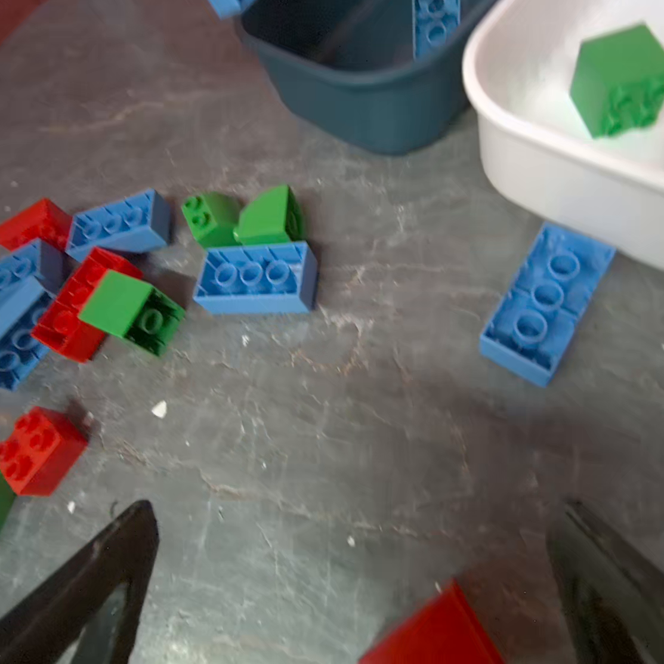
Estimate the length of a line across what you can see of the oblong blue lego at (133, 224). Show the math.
Real size ≈ 7.3 cm
Opposite edges: (66, 247), (170, 213)
Size in the image = sqrt((170 - 66)^2 + (247 - 213)^2) = 109 px
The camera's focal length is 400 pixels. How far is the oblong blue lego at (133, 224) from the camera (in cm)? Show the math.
Distance from the camera = focal length * real size / size in the image = 400 * 7.3 / 109 = 26.8 cm
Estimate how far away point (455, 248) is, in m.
0.23
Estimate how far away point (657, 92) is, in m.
0.20
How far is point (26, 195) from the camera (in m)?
0.36
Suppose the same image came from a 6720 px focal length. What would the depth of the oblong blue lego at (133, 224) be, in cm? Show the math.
Distance from the camera = focal length * real size / size in the image = 6720 * 7.3 / 109 = 450.1 cm
